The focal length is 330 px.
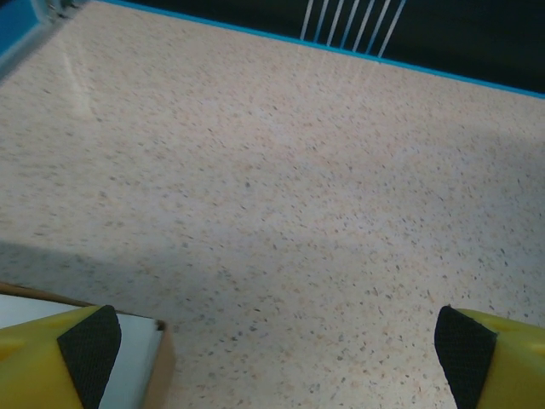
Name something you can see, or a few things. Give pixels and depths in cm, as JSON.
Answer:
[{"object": "white sheet", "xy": [128, 366], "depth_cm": 11.8}]

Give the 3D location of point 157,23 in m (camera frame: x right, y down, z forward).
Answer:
(-0.135, -0.213, 0.388)

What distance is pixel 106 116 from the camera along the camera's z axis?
27.8 centimetres

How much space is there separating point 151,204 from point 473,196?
10.86 inches

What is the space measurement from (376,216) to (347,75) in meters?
0.207

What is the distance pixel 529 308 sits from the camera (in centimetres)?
23.5

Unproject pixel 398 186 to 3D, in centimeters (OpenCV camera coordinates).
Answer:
(11.0, -1.6, 28.9)

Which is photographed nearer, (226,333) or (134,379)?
(134,379)

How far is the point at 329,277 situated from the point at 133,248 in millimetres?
129

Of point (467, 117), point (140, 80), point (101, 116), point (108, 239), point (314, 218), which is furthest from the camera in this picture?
point (467, 117)

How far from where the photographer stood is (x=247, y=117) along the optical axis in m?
0.310

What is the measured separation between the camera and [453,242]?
0.854ft

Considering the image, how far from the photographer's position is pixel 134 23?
1.244 feet

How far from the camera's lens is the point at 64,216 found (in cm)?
21.4

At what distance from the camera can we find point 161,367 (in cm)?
13.8

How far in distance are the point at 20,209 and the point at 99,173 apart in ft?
0.175

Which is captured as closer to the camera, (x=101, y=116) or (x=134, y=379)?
(x=134, y=379)

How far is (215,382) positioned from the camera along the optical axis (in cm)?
17.3
